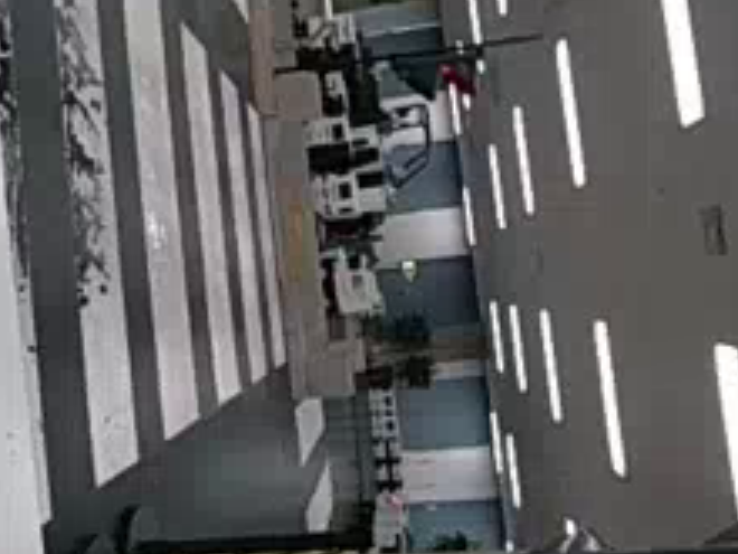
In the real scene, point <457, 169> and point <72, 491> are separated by 503in, point to point.
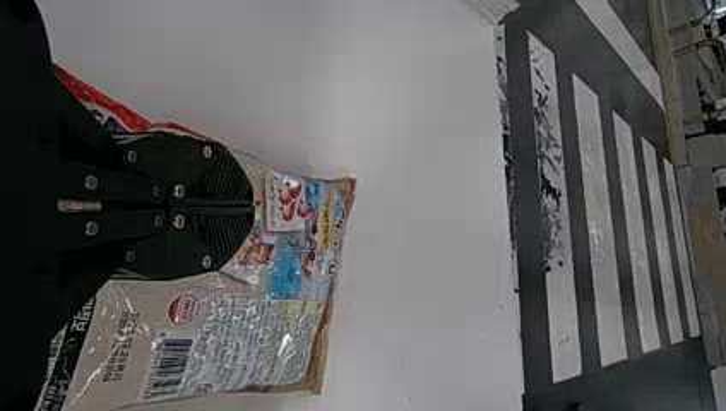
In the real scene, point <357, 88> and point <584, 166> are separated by 119in, point to point.
